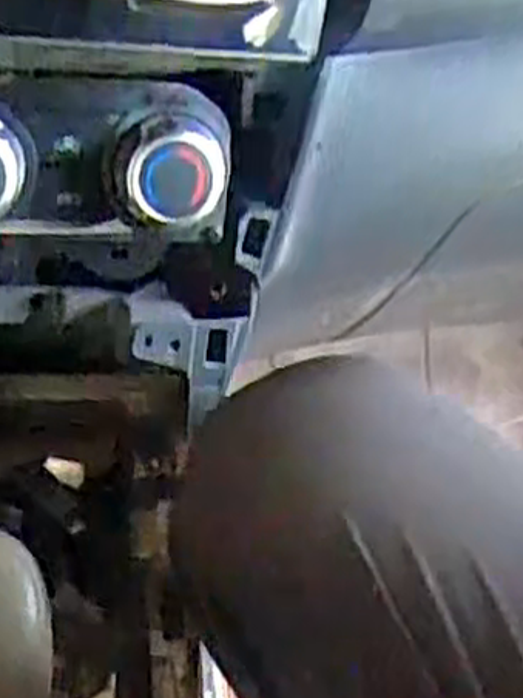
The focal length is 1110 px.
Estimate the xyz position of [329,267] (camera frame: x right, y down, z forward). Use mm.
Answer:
(31, -36, 523)

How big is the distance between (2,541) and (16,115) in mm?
194

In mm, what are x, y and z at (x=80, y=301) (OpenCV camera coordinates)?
(-80, -21, 492)

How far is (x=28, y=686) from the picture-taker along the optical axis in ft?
0.91

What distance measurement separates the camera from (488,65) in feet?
1.59

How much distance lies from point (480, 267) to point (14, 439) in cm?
24.9

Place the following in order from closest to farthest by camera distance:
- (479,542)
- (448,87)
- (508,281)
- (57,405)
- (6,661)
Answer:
(6,661)
(479,542)
(448,87)
(57,405)
(508,281)

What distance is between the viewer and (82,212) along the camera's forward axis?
1.429 ft

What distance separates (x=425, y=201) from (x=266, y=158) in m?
0.07

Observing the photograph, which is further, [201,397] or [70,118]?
[201,397]

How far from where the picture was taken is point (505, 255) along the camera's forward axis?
0.57 meters

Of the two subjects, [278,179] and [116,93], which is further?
[278,179]

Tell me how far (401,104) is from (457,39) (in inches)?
1.27

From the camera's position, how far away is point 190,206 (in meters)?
0.43

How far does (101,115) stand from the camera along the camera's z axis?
1.401 ft

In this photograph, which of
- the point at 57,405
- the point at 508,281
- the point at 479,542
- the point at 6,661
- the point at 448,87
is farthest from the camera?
the point at 508,281

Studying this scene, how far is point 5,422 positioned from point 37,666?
270 millimetres

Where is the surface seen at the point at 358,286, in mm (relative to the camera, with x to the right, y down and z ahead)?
(45, -29, 540)

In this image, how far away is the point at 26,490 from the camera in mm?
537

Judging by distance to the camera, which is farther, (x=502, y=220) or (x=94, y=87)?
(x=502, y=220)

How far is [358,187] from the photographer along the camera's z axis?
0.50 metres

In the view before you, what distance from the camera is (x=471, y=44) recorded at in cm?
47.4
